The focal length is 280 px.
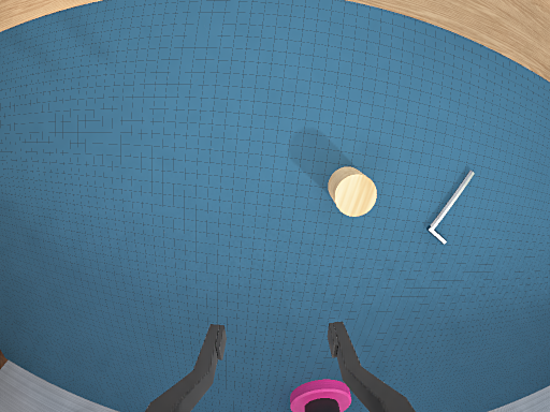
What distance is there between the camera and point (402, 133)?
23.6 cm

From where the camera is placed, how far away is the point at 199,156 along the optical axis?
0.246 meters

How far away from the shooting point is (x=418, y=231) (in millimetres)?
266

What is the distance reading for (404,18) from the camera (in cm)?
20.1

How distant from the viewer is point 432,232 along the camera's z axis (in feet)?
0.854

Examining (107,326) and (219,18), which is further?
(107,326)

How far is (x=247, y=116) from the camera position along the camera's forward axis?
0.234 m

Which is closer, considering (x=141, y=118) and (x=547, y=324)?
(x=141, y=118)

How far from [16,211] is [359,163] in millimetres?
426

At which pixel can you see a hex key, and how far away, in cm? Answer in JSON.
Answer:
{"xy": [447, 208], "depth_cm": 25.2}

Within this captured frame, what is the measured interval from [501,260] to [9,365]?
1.007 m

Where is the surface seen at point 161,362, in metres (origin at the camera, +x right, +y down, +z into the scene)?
(-0.160, 0.221, 0.335)

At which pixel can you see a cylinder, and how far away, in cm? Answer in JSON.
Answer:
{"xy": [351, 191], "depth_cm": 22.0}

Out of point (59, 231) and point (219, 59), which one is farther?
point (59, 231)

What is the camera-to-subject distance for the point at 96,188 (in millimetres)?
256

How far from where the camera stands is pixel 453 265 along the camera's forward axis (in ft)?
0.917

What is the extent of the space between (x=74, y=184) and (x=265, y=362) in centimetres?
31.5

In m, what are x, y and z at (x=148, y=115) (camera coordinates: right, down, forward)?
(-0.116, -0.084, 0.234)

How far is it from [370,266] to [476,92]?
215 mm
